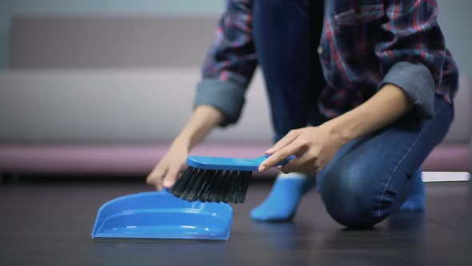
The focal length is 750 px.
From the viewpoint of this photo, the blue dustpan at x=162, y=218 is 1.23 metres away.
